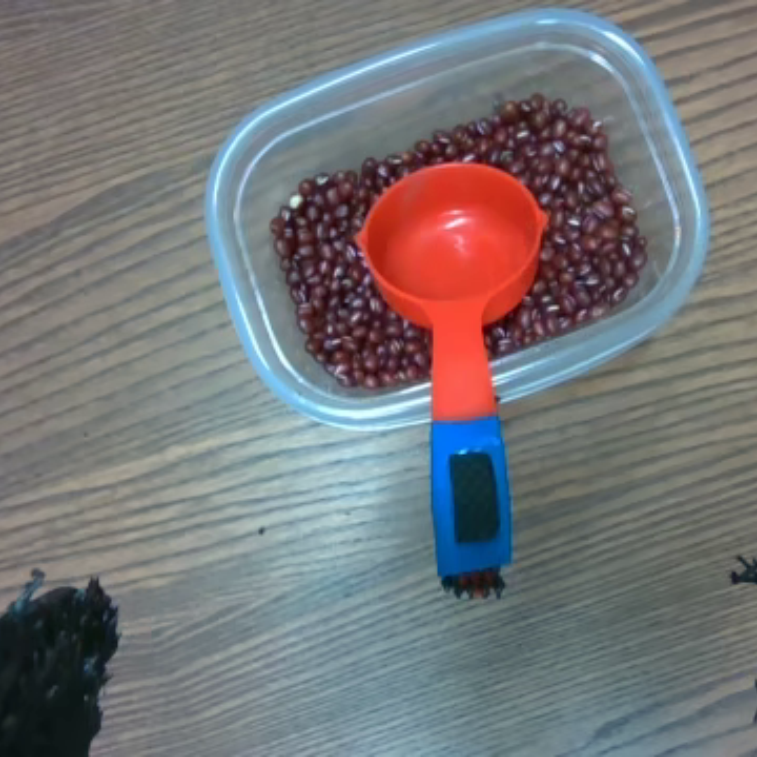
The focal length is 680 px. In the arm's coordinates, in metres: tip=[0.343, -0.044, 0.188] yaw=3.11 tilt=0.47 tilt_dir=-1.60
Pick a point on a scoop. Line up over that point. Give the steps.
Scoop: at (455, 316)
Going straight down, the gripper lands at: (450, 510)
Error right in the picture ~ 0.001 m
Error up in the picture ~ 0.059 m
Picture right, in the arm's axes = (cos(yaw), sin(yaw)) = (cos(3.11), sin(3.11)) = (-1.000, 0.032)
Picture up, in the arm's axes = (-sin(yaw), cos(yaw)) = (-0.032, -1.000)
Move = error right * picture right + error up * picture up = 0.001 * (-1.000, 0.032) + 0.059 * (-0.032, -1.000) = (-0.003, -0.059) m
Target = tip + move = (0.343, -0.044) + (-0.003, -0.059) = (0.340, -0.103) m
Length of the move = sqrt((-0.003)**2 + (-0.059)**2) = 0.059 m
Lined up before moving (within 0.02 m)? 0.059 >= 0.02, so no
